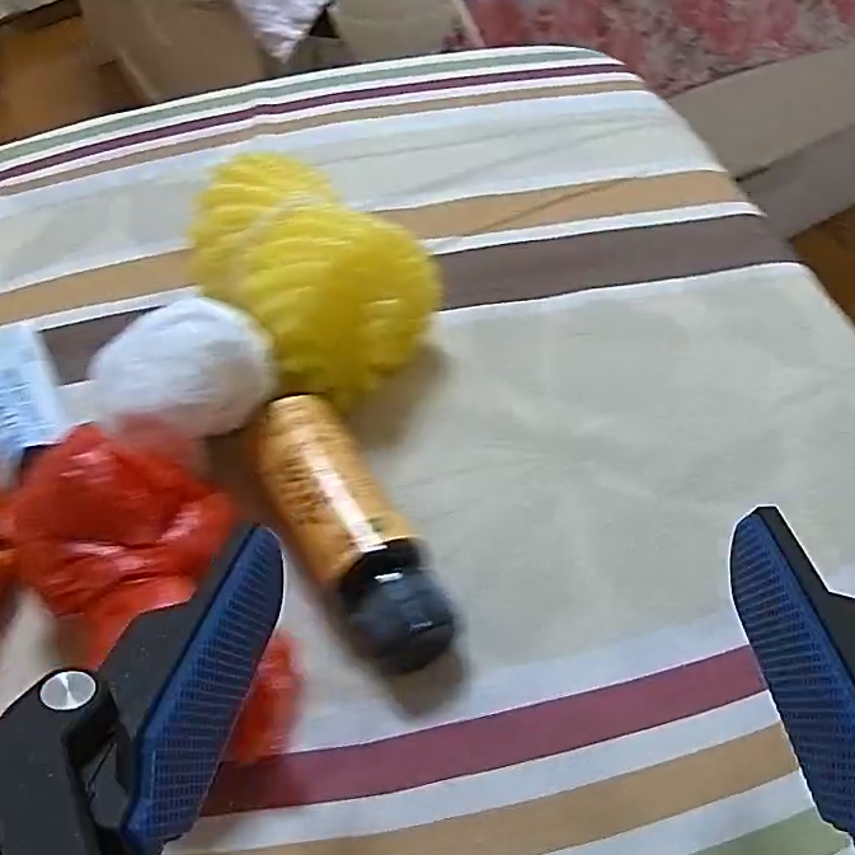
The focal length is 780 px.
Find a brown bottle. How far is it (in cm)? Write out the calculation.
Location: (342, 526)
Edges: (304, 562), (392, 506)
Size in the image = √((392 − 304)² + (562 − 506)²) = 104 px
Physical size ≈ 2.3 cm
Distance from the camera = focal length × physical size / size in the image = 780 × 2.3 / 104 = 17.2 cm
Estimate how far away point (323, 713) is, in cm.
14.8
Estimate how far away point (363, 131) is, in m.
0.323
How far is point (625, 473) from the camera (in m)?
0.196
